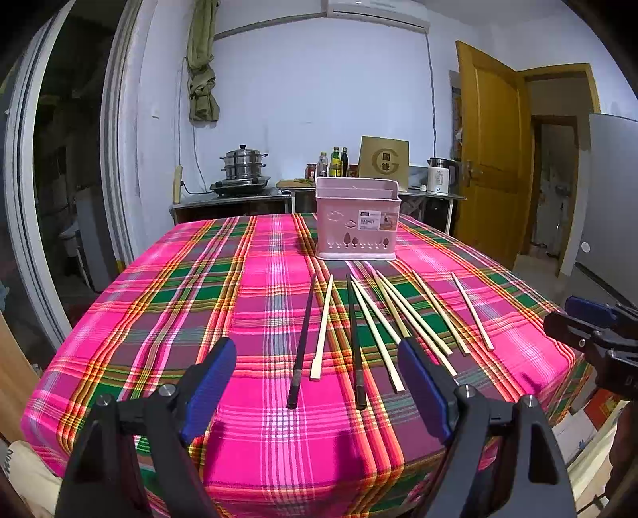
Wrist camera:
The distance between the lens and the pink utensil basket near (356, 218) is 0.4 m.
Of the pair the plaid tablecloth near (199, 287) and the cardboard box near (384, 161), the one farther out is the cardboard box.
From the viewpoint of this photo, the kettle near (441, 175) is 1.3 m away.
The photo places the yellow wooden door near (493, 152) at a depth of 1.3 m.
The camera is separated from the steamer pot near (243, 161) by 1.3 m.
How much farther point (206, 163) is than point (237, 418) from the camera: 1.4 m.
